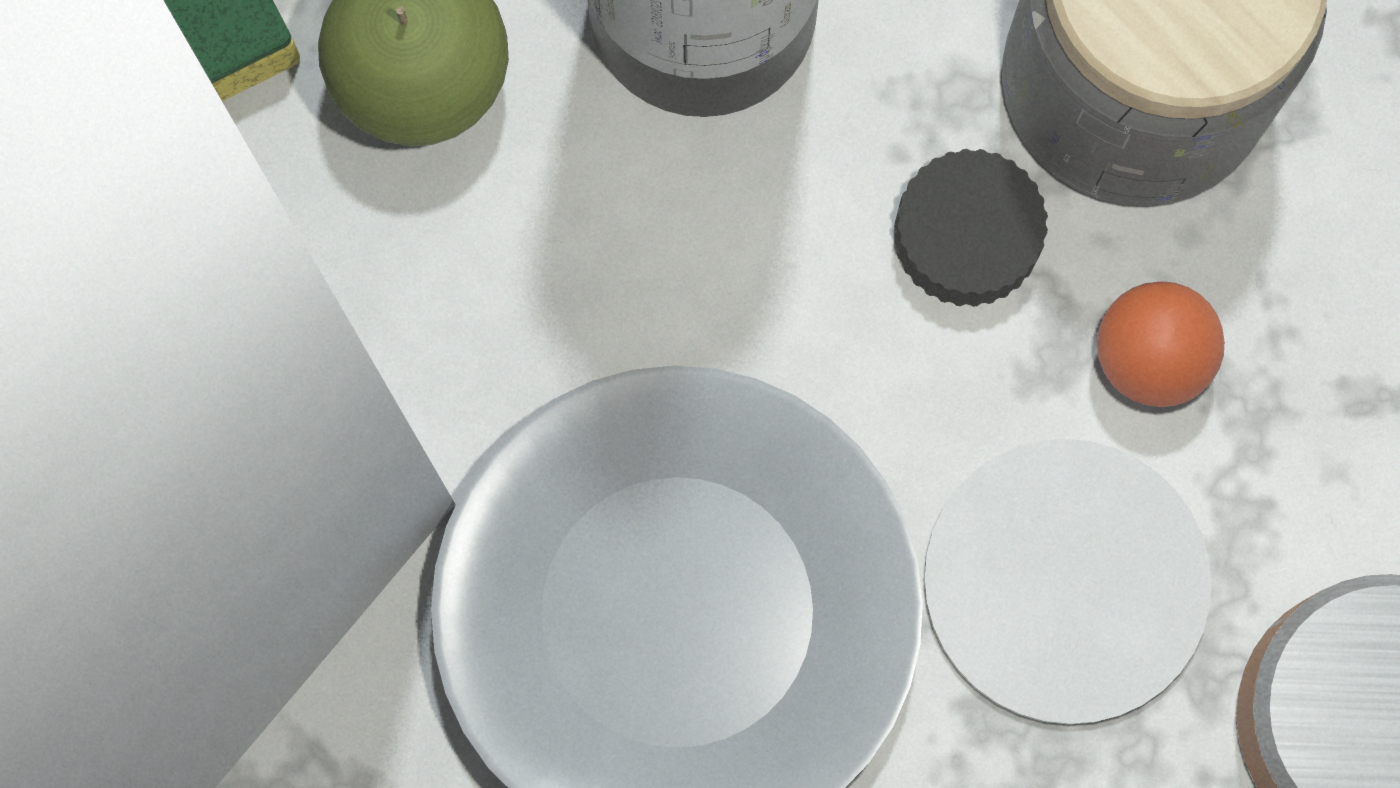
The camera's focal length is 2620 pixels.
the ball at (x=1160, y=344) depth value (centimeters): 81.1
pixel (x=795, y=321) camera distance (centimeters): 85.3
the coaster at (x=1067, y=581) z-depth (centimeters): 83.2
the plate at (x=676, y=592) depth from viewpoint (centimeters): 83.1
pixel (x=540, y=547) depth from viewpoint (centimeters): 83.2
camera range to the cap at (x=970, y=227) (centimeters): 84.1
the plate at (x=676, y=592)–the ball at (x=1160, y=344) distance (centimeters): 17.0
